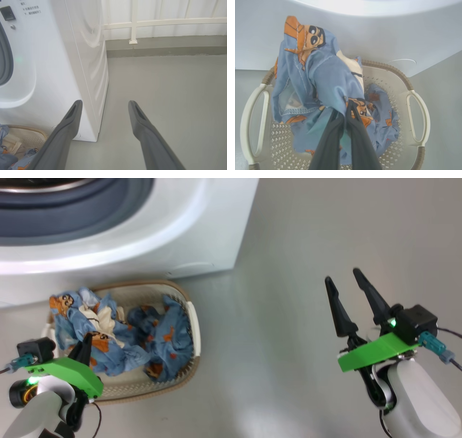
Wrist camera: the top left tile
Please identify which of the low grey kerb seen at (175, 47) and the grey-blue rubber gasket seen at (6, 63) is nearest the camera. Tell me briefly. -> Should be the grey-blue rubber gasket.
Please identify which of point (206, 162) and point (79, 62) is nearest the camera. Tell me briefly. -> Should be point (79, 62).
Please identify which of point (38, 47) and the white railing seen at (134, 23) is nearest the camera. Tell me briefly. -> Should be point (38, 47).
